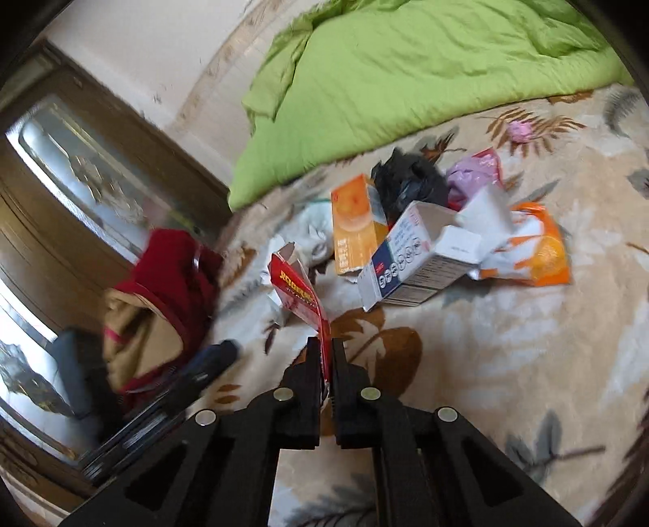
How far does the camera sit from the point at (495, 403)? I'd estimate 10.0 centimetres.
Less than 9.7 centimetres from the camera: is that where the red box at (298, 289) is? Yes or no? no
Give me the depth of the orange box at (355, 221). Its depth is about 22.8 centimetres.
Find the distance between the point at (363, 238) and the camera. Close to 21.9 centimetres.
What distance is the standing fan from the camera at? I don't see a standing fan.
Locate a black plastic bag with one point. (405, 183)
